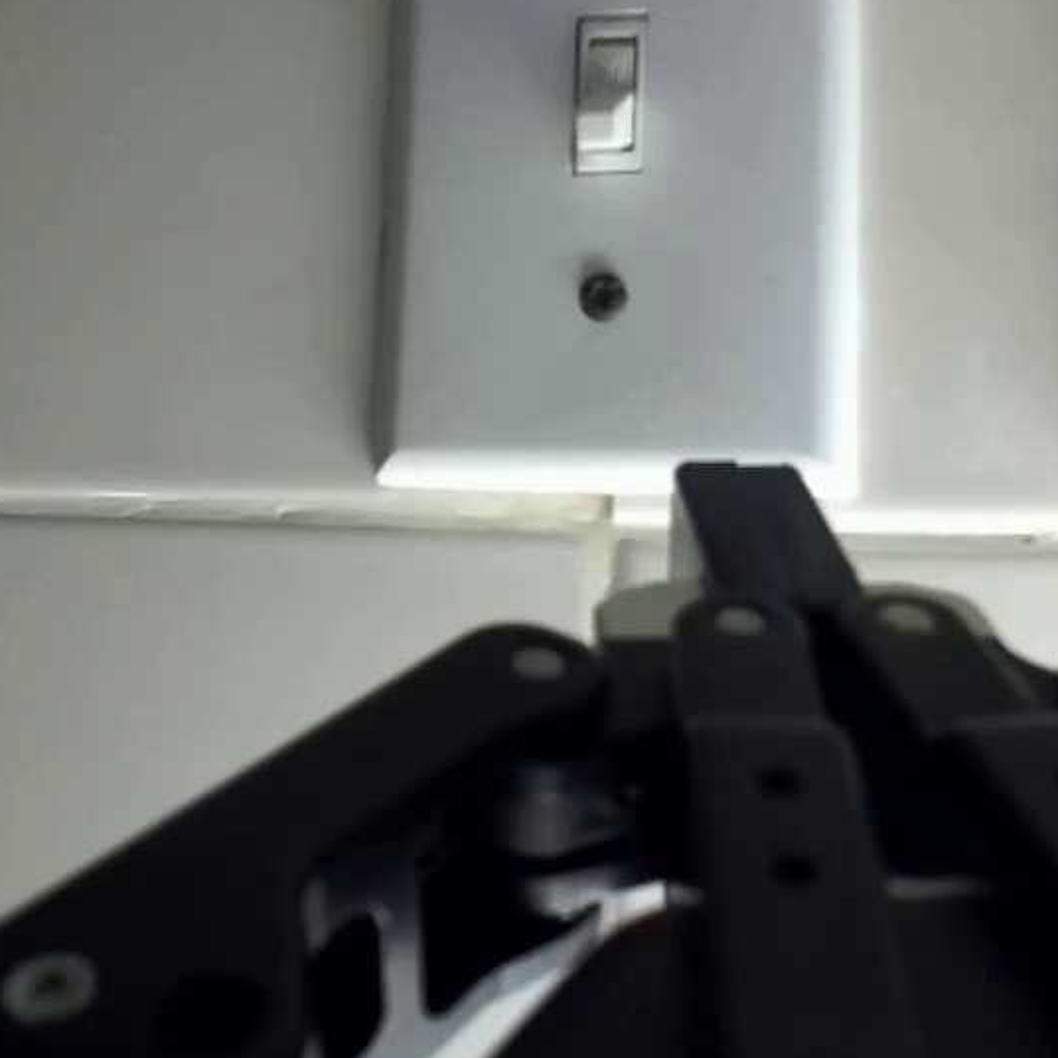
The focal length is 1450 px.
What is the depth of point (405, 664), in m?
0.211
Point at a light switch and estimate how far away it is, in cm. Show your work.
Location: (608, 95)
Edge pixels: (605, 171), (612, 15)
Size in the image = sqrt((612 - 605)^2 + (171 - 15)^2) = 156 px
Actual size ≈ 2.3 cm
Depth = focal length * actual size / size in the image = 1450 * 2.3 / 156 = 21.4 cm
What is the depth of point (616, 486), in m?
0.203
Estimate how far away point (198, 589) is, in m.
0.221
